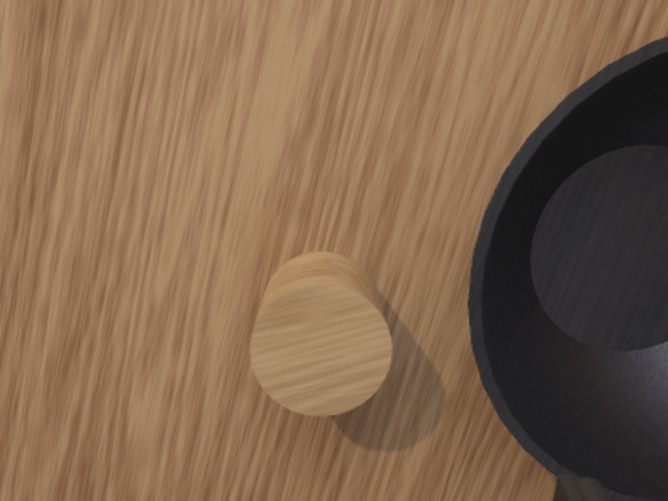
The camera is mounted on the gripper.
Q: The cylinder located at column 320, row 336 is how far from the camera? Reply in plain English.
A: The z-distance from the camera to the cylinder located at column 320, row 336 is 13.8 centimeters.
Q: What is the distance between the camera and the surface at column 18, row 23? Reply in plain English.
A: From the viewpoint of this photo, the surface at column 18, row 23 is 14.9 centimeters away.
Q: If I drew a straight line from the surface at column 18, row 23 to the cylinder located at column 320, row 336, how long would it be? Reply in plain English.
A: The direct distance between the surface at column 18, row 23 and the cylinder located at column 320, row 336 works out to 11.6 centimeters.
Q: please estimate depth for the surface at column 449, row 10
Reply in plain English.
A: The surface at column 449, row 10 lies at roughly 15.1 centimeters from the camera.
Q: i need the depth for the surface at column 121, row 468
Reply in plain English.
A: The surface at column 121, row 468 lies at roughly 18.2 centimeters from the camera.
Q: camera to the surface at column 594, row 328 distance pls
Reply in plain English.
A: Looking through the camera, the surface at column 594, row 328 is about 17.0 centimeters away.
